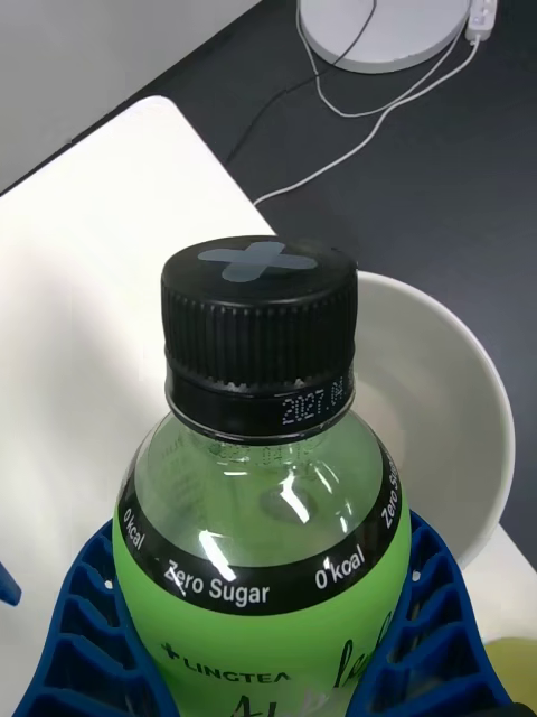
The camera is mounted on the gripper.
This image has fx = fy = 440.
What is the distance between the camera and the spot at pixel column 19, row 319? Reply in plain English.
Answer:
From the lens, the spot at pixel column 19, row 319 is about 59.3 cm away.
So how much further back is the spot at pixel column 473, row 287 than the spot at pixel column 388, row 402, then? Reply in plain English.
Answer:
The difference in camera distance, the spot at pixel column 473, row 287 minus the spot at pixel column 388, row 402, is 73.4 cm.
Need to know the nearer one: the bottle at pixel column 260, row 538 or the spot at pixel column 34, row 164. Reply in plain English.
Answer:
Measured from the camera, the closer of the bottle at pixel column 260, row 538 and the spot at pixel column 34, row 164 is the bottle at pixel column 260, row 538.
